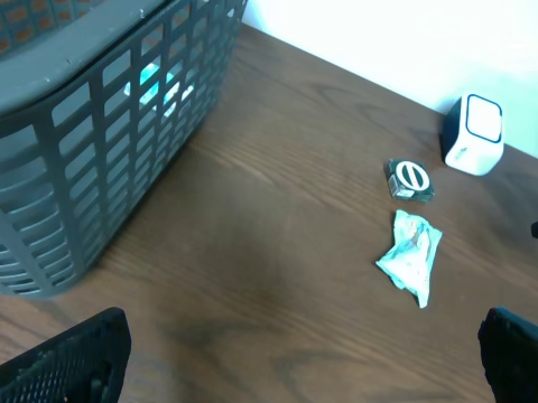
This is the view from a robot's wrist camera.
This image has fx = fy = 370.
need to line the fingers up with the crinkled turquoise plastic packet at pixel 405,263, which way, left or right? right
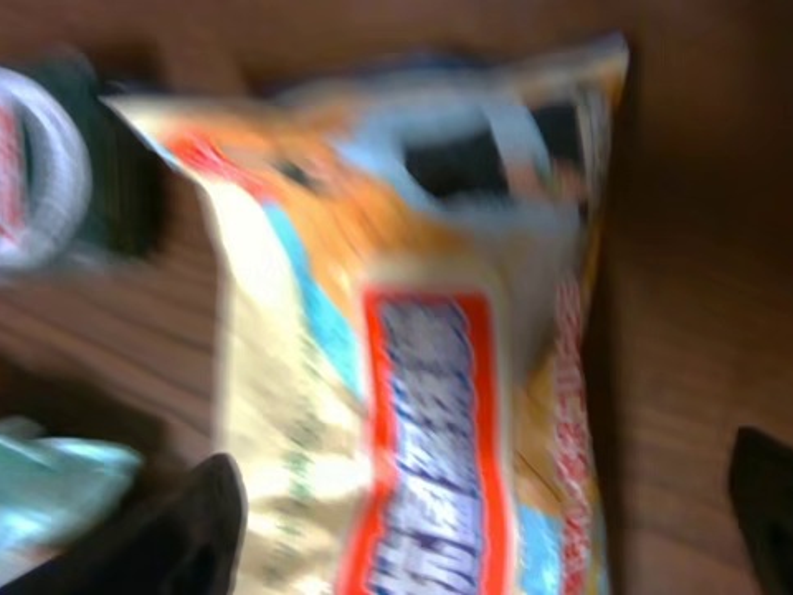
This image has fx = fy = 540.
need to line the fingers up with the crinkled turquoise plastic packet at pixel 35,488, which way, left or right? left
